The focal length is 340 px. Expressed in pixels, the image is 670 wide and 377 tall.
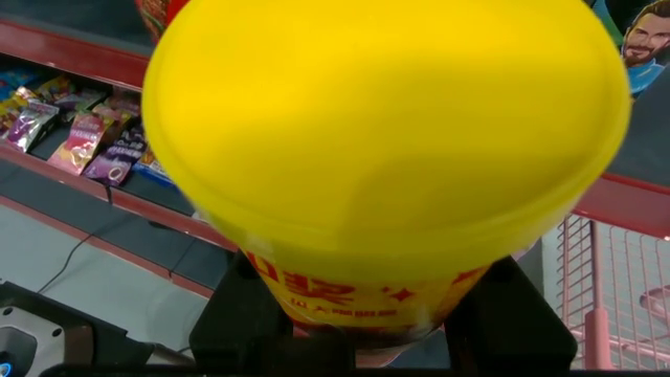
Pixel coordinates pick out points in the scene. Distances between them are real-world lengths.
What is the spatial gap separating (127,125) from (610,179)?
98.6 centimetres

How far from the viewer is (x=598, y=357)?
360 mm

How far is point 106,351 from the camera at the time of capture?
31.8 centimetres

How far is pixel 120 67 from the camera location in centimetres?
37.4

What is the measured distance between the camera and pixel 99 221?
1215 millimetres

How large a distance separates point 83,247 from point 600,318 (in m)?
1.492

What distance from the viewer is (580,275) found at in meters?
0.460

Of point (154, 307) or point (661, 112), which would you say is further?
point (154, 307)

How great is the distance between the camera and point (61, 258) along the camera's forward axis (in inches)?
48.87

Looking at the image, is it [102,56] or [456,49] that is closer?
[456,49]

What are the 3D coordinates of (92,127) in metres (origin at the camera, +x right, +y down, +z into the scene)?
(-0.594, -0.160, 0.856)

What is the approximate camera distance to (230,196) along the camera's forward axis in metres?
0.046

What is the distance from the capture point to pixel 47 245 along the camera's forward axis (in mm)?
1265

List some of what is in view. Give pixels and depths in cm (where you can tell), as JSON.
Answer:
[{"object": "pink cart", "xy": [618, 304]}, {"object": "yellow lid", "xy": [387, 157], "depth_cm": 4.6}]

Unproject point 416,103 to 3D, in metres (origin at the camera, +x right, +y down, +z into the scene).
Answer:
(0.012, -0.013, 0.049)

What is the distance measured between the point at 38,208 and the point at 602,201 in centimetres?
163.6

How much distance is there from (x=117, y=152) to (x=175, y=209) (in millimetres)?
239

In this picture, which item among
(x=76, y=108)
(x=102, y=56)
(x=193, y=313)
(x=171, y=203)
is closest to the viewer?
(x=102, y=56)
